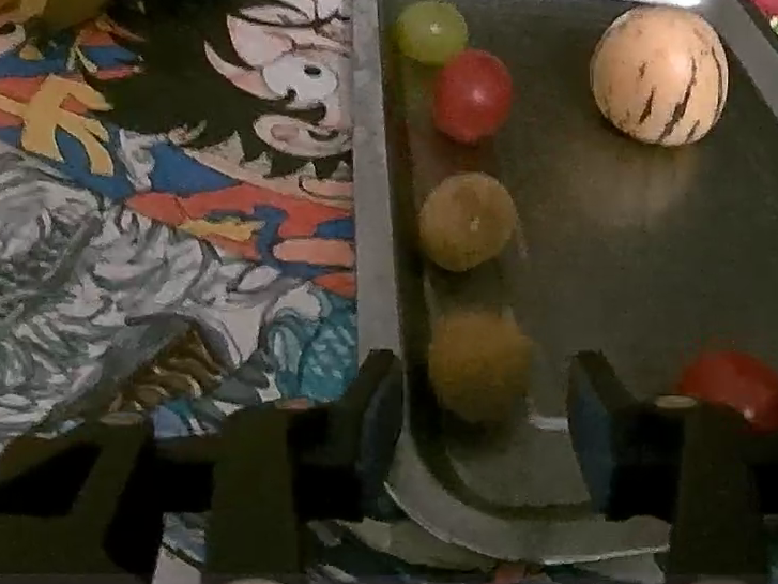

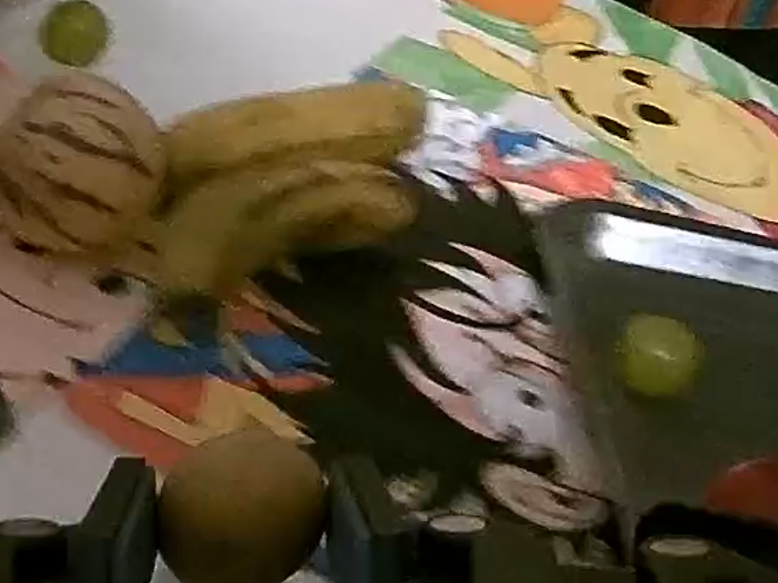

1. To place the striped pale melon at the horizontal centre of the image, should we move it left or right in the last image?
right
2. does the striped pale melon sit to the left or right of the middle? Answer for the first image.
right
